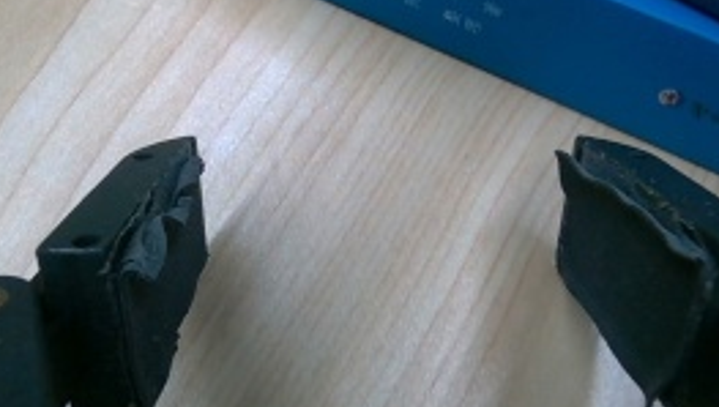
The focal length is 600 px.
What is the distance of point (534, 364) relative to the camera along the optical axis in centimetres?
9.8

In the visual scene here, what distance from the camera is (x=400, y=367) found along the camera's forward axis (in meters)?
0.10

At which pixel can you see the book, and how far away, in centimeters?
(589, 20), 10.0 centimeters

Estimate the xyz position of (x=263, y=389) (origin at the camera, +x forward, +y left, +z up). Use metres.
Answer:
(0.094, 0.015, -0.030)

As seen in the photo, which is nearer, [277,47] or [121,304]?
[121,304]

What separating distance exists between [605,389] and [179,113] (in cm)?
9.1

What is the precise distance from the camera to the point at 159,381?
0.07 metres

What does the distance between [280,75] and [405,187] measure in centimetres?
3.6

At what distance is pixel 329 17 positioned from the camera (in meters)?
0.13

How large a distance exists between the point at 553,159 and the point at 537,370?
0.132 ft

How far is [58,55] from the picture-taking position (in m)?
0.12

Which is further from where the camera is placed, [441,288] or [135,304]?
[441,288]

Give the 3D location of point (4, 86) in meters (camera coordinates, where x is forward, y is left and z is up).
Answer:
(0.118, 0.072, 0.024)

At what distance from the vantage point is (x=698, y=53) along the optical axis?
0.10m

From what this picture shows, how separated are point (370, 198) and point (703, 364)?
60 millimetres

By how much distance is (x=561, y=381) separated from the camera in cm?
9.7

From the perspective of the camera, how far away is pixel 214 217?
0.11m
